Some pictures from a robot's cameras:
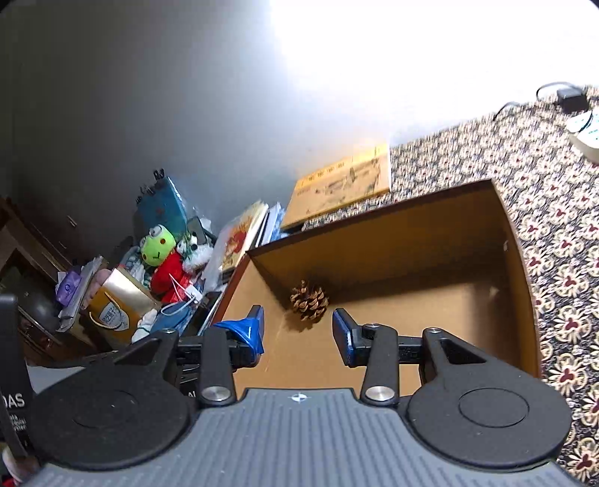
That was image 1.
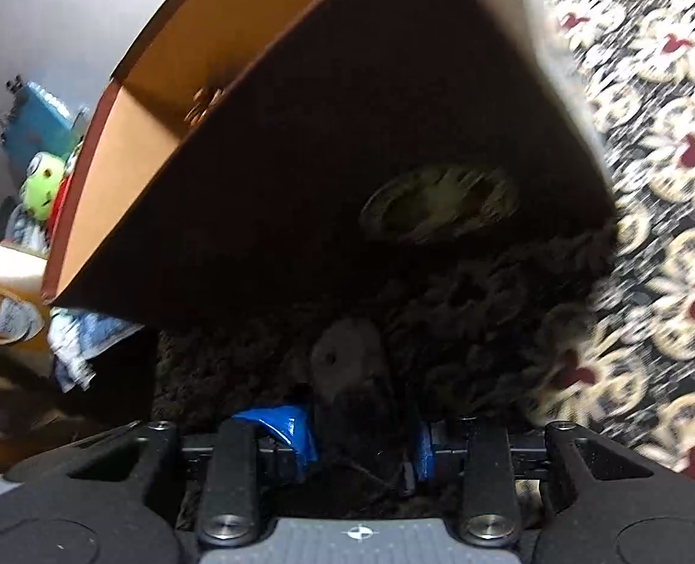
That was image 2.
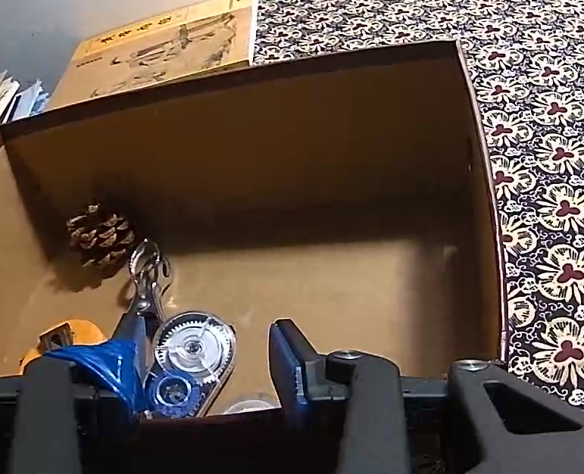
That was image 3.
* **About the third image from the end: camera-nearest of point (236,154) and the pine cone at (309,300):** The pine cone at (309,300).
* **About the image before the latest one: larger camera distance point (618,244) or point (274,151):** Point (618,244).
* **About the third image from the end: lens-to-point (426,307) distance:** 28.1 cm.
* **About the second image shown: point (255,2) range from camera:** 26.1 cm.
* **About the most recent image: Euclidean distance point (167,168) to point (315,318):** 14.5 cm.
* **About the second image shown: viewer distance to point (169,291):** 19.3 cm.
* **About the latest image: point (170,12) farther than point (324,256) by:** 31.7 cm.
